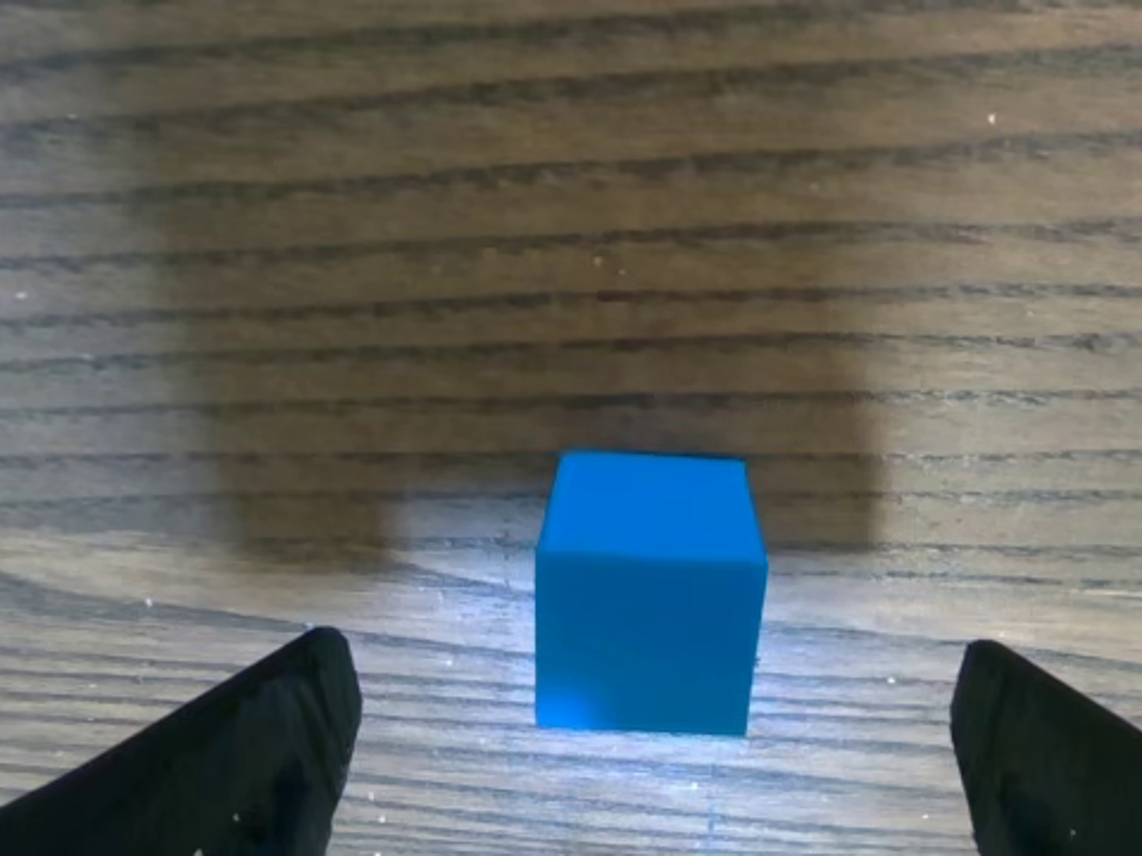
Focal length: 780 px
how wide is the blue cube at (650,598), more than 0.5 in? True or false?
true
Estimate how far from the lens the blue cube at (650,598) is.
8.8 cm, roughly.
